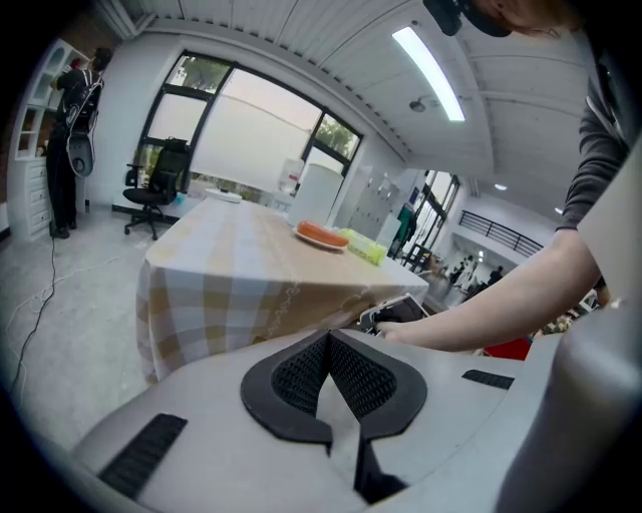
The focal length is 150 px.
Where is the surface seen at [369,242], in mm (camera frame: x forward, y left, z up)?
(483, -144, 44)

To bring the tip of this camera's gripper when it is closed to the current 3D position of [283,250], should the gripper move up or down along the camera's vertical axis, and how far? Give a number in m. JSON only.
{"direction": "up", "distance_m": 0.064}

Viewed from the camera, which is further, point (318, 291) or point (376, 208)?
point (376, 208)

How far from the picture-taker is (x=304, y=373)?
78 millimetres

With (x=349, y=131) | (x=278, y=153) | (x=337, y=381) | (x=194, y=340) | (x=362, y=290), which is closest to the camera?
(x=337, y=381)

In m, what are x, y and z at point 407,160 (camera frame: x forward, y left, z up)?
(2.946, -1.916, 2.238)

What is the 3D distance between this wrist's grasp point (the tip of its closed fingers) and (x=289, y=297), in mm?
109

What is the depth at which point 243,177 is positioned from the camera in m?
2.079

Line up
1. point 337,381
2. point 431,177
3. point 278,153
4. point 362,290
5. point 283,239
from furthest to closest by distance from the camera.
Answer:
point 431,177, point 278,153, point 283,239, point 362,290, point 337,381

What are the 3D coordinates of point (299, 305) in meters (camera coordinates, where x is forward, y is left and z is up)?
(0.217, 0.038, -0.072)

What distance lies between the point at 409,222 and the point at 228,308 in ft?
13.489

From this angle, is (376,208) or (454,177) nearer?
(376,208)

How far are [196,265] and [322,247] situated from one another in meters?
0.299

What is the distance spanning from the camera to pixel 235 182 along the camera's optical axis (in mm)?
2056

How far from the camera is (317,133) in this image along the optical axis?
2.261 m

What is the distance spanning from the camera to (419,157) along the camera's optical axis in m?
2.769

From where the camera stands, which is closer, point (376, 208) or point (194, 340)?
point (194, 340)

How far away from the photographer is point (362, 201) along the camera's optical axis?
2496mm

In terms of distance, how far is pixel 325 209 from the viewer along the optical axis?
0.520 metres

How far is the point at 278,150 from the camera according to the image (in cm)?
213.6

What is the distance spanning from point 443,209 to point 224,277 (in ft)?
20.999

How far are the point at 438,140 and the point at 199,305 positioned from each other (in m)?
3.579

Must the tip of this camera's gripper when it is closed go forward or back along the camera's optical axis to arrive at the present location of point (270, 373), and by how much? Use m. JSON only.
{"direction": "back", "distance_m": 0.052}

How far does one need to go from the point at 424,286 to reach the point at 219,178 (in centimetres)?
277.6

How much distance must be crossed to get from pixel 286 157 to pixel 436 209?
195.85 inches

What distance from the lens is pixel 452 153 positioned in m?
2.045

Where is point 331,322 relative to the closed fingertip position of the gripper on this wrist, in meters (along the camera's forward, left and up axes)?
(0.167, -0.004, -0.072)
